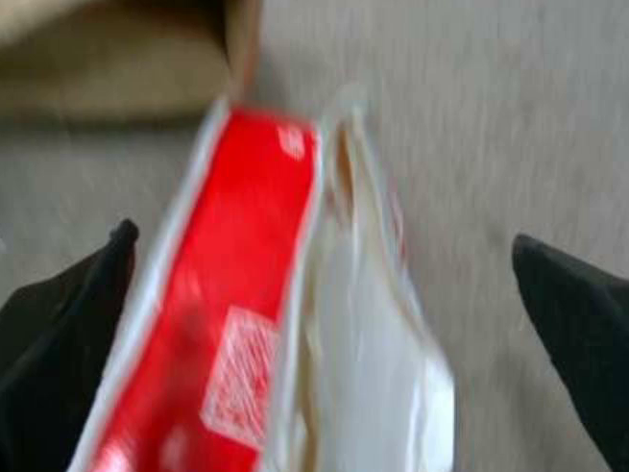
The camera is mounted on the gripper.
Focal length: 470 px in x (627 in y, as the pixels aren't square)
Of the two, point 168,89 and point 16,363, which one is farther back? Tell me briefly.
Probably point 168,89.
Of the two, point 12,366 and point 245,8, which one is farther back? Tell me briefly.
Probably point 245,8.
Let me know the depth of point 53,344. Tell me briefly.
Roughly 8 cm.
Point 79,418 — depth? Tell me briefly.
Approximately 9 cm.
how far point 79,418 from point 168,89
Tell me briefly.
Roughly 10 cm.
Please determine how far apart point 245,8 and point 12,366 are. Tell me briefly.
Approximately 11 cm.
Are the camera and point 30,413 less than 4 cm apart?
Nope
